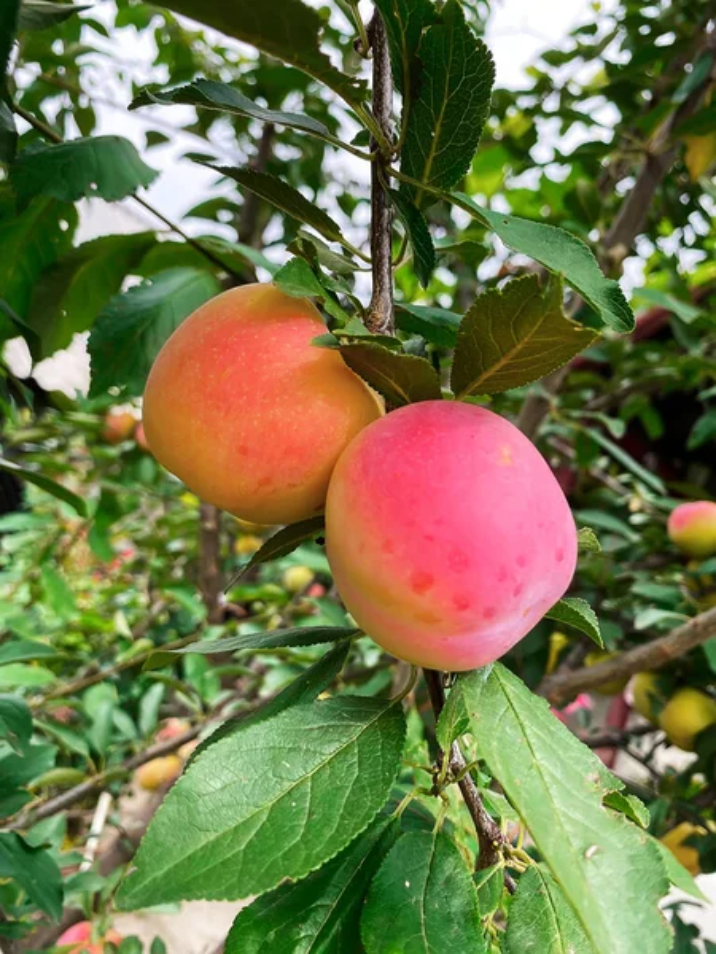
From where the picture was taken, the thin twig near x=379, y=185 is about 8.7 inches away.
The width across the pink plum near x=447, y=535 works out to 2.0 inches.
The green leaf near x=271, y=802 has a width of 1.1 inches.
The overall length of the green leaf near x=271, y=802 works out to 2.5 inches.
